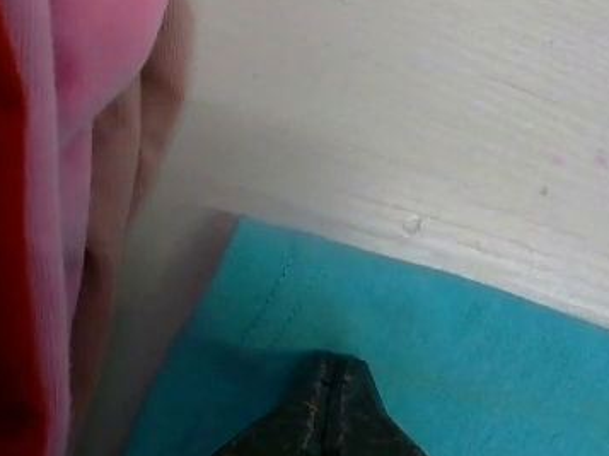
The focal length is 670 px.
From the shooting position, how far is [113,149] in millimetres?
132

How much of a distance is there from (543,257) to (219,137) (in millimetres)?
79

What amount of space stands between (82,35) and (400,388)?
93 millimetres

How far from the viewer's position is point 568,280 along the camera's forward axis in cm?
15.2

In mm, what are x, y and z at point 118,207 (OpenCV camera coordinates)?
(-36, -4, 135)

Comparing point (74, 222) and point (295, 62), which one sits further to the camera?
point (295, 62)

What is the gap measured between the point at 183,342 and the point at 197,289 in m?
0.012

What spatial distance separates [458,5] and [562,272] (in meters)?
0.065

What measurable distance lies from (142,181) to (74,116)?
0.040 meters

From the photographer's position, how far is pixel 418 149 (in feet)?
0.501

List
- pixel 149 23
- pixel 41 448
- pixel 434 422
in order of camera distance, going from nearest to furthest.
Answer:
pixel 41 448, pixel 149 23, pixel 434 422

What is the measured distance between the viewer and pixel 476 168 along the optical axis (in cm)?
15.3

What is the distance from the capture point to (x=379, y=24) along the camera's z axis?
0.154 meters

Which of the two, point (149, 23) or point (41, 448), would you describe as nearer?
point (41, 448)

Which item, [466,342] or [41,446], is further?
[466,342]

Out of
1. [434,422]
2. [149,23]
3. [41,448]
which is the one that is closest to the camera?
[41,448]

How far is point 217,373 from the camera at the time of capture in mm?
148

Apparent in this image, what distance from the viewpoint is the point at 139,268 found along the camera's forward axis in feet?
0.494

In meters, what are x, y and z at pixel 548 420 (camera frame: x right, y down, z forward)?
(0.055, 0.043, 0.144)

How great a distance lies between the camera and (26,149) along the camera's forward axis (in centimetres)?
8.8

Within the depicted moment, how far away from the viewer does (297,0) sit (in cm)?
15.4

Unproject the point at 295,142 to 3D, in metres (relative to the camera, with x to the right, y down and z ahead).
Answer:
(-0.002, -0.019, 0.152)

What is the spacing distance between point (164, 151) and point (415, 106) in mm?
56
